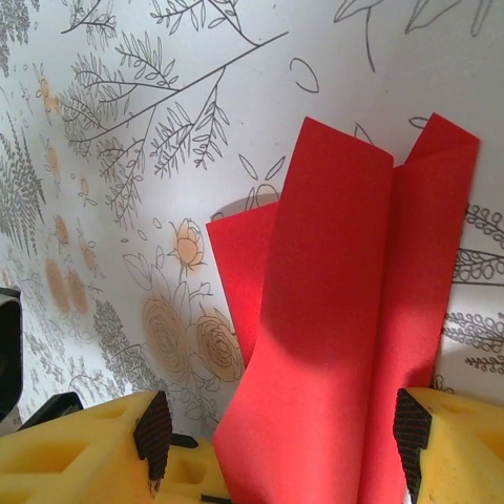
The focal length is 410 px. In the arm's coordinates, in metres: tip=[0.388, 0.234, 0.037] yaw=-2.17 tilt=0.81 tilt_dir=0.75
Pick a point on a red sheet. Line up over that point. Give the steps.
Red sheet: pixel (292, 441)
Where the gripper would land: (302, 395)
Gap right in the image ≈ -0.004 m
Gap up in the image ≈ -0.016 m
Image right, in the arm's axes = (cos(yaw), sin(yaw)) = (cos(-2.17), sin(-2.17)) = (-0.564, -0.826)
Image up, in the arm's axes = (-sin(yaw), cos(yaw)) = (0.826, -0.564)
Move = gap right × image right + gap up × image up = -0.004 × (-0.564, -0.826) + (-0.016) × (0.826, -0.564) = (-0.011, 0.012) m
Target = tip + move = (0.388, 0.234) + (-0.011, 0.012) = (0.377, 0.246) m
Distance to move = √((-0.011)² + 0.012²) = 0.016 m
Lined up before the move (within 0.02 m)? 0.016 < 0.02, so yes
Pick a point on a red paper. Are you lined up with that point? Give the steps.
Red paper: pixel (433, 183)
Where the gripper would land: (302, 395)
Gap right in the image ≈ 0.021 m
Gap up in the image ≈ 0.051 m
Image right, in the arm's axes = (cos(yaw), sin(yaw)) = (cos(-2.17), sin(-2.17)) = (-0.564, -0.826)
Image up, in the arm's axes = (-sin(yaw), cos(yaw)) = (0.826, -0.564)
Move = gap right × image right + gap up × image up = 0.021 × (-0.564, -0.826) + 0.051 × (0.826, -0.564) = (0.030, -0.046) m
Target = tip + move = (0.388, 0.234) + (0.030, -0.046) = (0.418, 0.188) m
Distance to move = √(0.030² + (-0.046)²) = 0.055 m
Lined up (within 0.02 m)? 0.055 ≥ 0.02, so no
